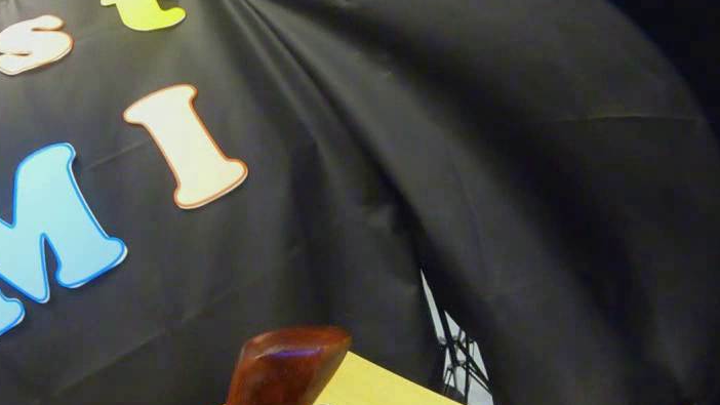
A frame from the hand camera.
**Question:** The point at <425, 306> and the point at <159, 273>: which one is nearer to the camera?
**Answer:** point at <159, 273>

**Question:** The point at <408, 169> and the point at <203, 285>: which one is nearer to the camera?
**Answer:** point at <203, 285>

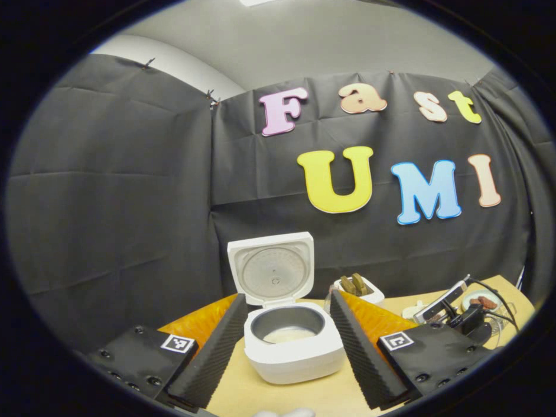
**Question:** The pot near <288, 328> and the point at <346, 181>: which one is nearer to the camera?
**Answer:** pot near <288, 328>

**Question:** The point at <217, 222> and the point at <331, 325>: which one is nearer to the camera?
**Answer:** point at <331, 325>

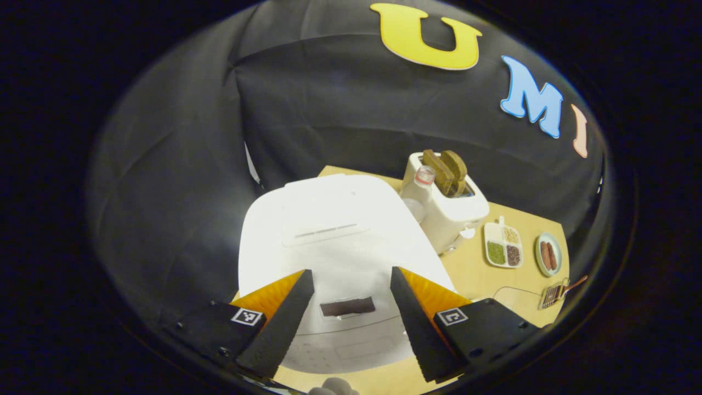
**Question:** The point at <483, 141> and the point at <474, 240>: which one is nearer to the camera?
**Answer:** point at <483, 141>

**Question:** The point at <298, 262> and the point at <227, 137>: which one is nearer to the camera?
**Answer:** point at <298, 262>

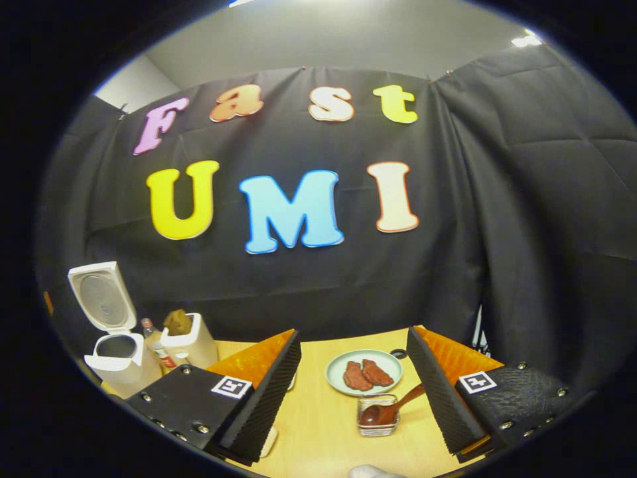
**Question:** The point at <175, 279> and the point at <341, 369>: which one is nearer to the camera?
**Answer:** point at <341, 369>

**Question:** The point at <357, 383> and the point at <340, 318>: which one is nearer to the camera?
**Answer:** point at <357, 383>

